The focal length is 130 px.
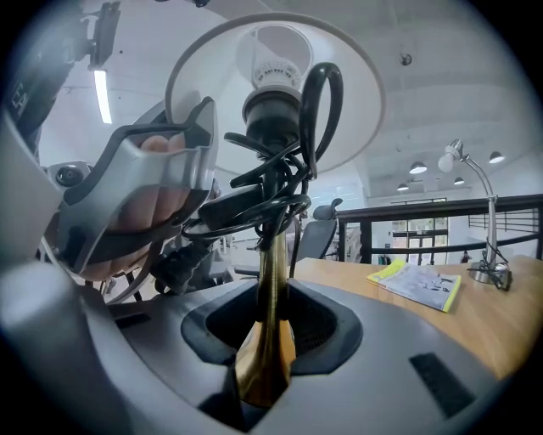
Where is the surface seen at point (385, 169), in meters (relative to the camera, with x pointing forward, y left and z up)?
(3.922, -4.486, 1.870)

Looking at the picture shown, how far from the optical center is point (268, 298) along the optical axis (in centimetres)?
9.5

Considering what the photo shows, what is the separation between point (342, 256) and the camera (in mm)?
736

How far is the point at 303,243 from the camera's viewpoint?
1.101 meters

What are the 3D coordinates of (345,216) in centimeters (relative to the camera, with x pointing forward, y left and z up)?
(71.0, -44.3, 0.4)

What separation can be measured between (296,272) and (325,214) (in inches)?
22.80

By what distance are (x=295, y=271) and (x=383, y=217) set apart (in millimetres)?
551

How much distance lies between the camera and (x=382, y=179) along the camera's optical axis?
4.496 meters

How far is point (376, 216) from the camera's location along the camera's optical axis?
58.8cm

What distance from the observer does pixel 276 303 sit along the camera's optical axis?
0.094m

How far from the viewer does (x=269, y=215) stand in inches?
3.95

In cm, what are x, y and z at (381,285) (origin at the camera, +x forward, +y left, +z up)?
(28.5, -32.5, -20.5)

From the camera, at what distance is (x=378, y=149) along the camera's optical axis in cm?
323.5

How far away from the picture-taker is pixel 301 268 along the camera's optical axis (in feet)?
1.833
